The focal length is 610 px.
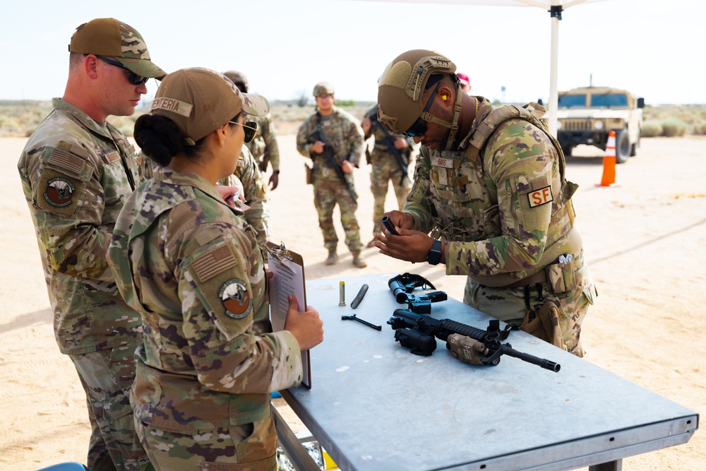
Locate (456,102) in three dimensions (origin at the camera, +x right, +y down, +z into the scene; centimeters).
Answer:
(42, -54, 250)

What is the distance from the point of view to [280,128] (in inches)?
1470

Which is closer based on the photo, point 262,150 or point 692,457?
point 692,457

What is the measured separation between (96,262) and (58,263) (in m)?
0.14

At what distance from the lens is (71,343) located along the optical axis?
2.49 m

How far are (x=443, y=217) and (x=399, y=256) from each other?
439 mm

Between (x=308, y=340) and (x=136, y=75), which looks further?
(x=136, y=75)

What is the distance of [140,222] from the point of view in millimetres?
1578

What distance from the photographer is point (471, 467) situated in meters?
1.55

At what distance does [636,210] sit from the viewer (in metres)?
10.3

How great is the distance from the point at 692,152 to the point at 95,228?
20980 mm

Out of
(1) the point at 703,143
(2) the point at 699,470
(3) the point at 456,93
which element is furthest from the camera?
(1) the point at 703,143

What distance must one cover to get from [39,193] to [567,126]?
16.8m

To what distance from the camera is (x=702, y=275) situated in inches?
263

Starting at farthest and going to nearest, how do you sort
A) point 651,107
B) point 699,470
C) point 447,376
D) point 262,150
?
point 651,107, point 262,150, point 699,470, point 447,376

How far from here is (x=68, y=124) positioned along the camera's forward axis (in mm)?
2473

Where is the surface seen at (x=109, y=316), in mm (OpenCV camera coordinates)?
(-1000, 331, 2527)

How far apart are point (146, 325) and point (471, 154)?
1461mm

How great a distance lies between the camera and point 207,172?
5.48 ft

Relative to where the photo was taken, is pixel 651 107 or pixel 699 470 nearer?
pixel 699 470

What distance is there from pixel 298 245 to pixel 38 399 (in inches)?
186

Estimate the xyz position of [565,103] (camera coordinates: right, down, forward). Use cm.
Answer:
(643, -399, 1858)

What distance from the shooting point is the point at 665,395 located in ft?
13.5
